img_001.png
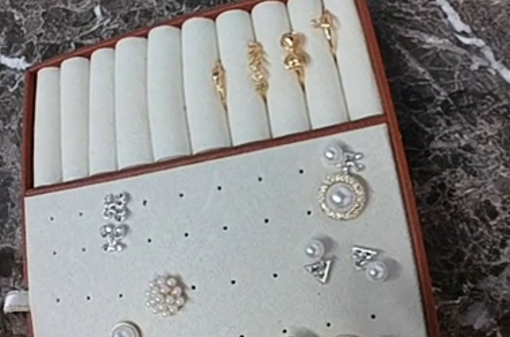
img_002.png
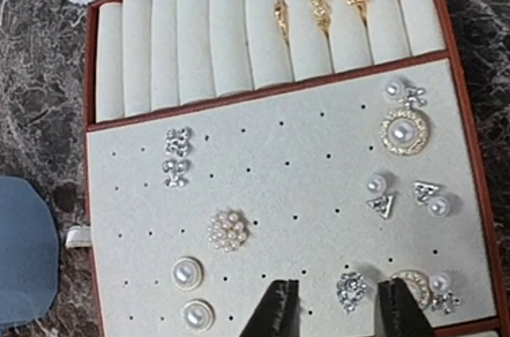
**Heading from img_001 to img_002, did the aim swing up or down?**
down

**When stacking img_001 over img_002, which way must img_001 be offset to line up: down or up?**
up

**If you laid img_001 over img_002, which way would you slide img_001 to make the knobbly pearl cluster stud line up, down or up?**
up

